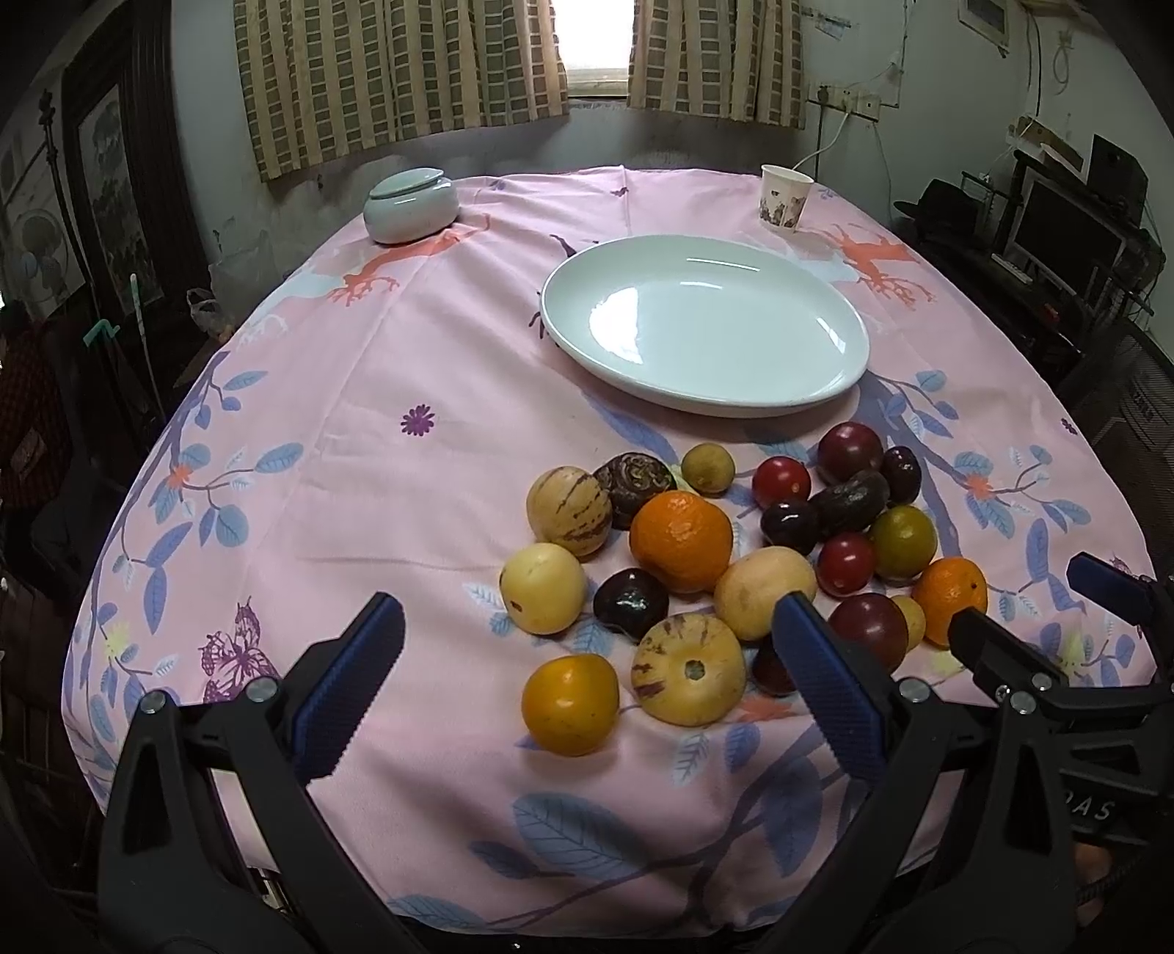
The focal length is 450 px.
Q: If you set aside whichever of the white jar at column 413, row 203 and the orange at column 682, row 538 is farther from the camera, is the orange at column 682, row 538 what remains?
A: yes
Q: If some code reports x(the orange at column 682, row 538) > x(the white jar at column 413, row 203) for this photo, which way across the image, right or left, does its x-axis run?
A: right
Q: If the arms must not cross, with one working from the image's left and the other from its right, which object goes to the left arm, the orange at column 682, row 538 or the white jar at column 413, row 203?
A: the white jar
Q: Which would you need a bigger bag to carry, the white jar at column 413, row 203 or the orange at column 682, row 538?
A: the white jar
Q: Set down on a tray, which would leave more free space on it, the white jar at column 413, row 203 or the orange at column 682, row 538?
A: the orange
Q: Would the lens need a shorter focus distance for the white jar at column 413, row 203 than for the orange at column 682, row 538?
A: no
